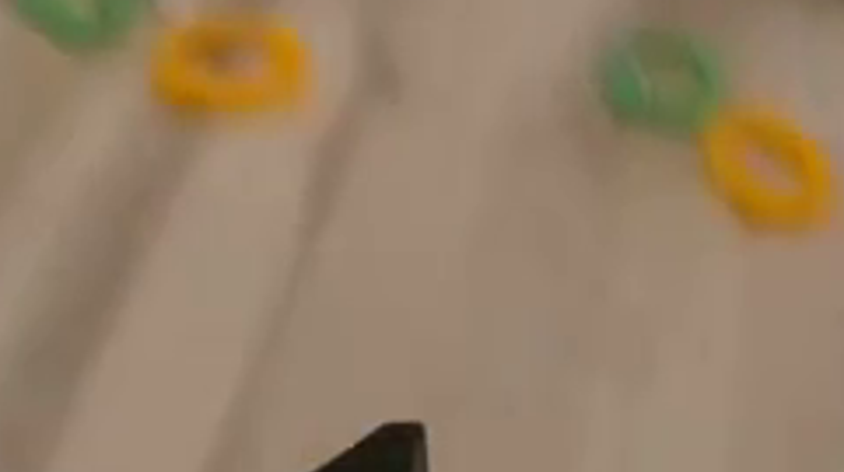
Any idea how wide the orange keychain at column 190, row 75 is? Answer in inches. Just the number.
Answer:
2.1
